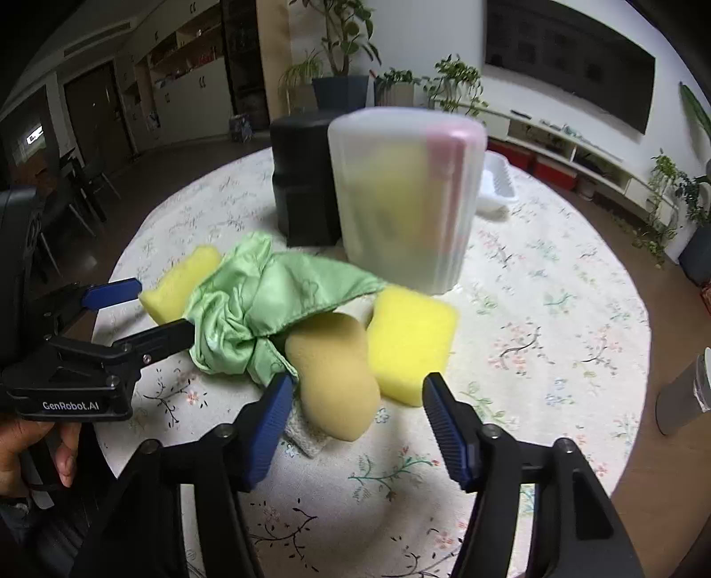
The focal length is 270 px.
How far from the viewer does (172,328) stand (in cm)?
12.2

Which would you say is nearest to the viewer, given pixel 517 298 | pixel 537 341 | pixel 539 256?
pixel 537 341

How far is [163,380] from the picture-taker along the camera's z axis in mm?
162

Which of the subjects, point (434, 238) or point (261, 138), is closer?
point (434, 238)

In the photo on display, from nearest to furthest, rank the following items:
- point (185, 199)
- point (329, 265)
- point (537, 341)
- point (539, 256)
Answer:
point (329, 265) → point (537, 341) → point (539, 256) → point (185, 199)

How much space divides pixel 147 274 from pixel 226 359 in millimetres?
213

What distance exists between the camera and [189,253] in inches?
9.97

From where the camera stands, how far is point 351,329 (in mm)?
120

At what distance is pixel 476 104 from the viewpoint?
1.23m

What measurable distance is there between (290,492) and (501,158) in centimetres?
49.5

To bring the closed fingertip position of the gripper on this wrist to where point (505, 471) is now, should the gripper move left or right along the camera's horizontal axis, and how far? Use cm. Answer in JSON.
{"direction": "right", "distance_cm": 3.8}

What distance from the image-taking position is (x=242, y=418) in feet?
0.27

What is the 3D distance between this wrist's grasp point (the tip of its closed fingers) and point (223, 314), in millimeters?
80

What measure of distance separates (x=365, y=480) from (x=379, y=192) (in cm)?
17.1

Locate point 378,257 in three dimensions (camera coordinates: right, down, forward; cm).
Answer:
(1.6, -3.9, 20.1)

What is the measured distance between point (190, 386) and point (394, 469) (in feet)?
0.47

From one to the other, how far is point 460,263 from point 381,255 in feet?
0.20

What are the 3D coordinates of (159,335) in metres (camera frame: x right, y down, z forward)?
(-0.103, 0.014, 0.115)

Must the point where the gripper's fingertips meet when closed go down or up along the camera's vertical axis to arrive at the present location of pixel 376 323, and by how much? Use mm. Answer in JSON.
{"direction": "up", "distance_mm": 28}

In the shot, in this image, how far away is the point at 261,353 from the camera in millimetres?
123

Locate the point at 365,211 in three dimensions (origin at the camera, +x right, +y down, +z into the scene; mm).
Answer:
(6, -67, 180)

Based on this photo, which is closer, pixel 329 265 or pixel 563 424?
pixel 329 265

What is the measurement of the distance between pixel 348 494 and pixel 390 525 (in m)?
0.03

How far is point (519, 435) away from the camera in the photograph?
13.4 cm

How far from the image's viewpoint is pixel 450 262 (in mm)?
186

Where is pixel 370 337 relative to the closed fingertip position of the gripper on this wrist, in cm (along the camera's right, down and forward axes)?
(0.7, -2.0, 2.7)
